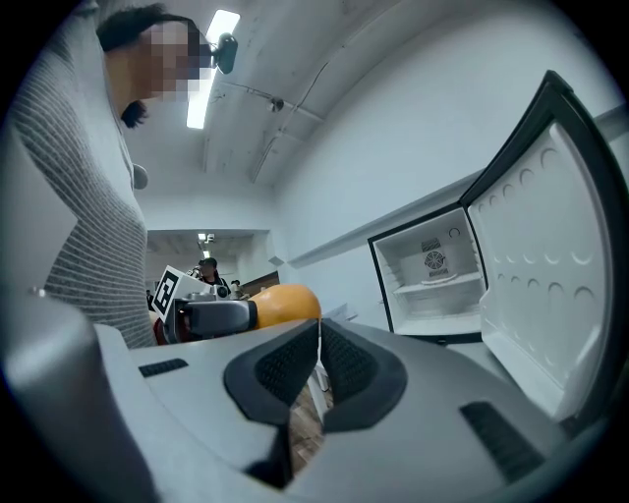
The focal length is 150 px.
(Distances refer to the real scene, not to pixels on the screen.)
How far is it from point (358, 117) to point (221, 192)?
237.6 centimetres

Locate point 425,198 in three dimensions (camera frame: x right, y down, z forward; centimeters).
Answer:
(79.4, -37.1, 92.0)

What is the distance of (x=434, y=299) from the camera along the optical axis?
577 mm

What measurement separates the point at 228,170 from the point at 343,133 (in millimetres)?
2231

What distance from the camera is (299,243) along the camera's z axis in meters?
2.238

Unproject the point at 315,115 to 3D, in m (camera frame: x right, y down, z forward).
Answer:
(-0.012, -1.811, 1.605)

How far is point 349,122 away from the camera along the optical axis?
52.41 inches

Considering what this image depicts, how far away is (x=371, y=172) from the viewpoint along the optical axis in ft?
4.000

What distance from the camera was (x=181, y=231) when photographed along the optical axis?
1804 millimetres

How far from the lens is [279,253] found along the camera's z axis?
2.552 m

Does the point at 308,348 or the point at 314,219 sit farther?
the point at 314,219

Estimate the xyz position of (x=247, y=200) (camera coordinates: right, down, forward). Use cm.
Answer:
(-127.6, -88.9, 250.6)

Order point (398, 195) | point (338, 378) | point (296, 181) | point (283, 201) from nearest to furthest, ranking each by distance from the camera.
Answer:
point (338, 378) → point (398, 195) → point (296, 181) → point (283, 201)

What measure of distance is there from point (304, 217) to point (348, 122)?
4.378 ft

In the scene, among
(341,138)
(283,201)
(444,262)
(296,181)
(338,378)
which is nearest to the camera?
(338,378)

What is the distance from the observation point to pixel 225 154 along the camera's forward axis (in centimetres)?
204.9

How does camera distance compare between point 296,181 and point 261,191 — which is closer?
point 296,181

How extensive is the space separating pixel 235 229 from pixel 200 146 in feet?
5.022

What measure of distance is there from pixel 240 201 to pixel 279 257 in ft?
4.066

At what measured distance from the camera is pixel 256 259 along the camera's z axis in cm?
406.4

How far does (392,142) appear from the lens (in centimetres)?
101.4

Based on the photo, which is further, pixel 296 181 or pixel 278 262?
pixel 278 262

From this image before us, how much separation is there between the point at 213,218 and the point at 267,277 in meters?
1.948
